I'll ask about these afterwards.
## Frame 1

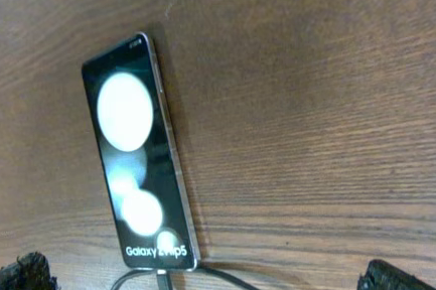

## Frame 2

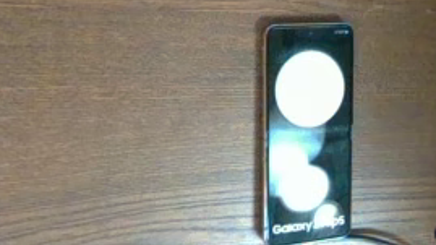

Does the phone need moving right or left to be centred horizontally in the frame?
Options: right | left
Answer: left
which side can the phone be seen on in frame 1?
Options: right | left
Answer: left
